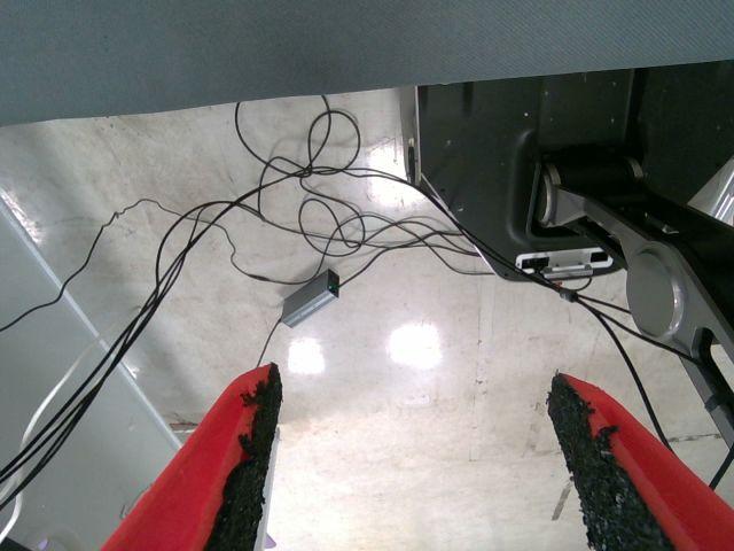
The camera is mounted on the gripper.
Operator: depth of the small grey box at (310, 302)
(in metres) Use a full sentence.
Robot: The small grey box at (310, 302) sits 1.34 m from the camera.
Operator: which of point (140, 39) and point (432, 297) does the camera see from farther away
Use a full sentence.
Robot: For point (140, 39) versus point (432, 297), the deeper object is point (432, 297).
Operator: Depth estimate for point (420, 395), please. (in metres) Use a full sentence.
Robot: From the lens, point (420, 395) is about 1.85 m away.
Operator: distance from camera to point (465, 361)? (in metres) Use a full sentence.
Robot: From the look of it, point (465, 361) is 1.70 m from the camera.
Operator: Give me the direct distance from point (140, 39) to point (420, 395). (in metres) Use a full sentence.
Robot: The straight-line distance between point (140, 39) and point (420, 395) is 1.80 m.
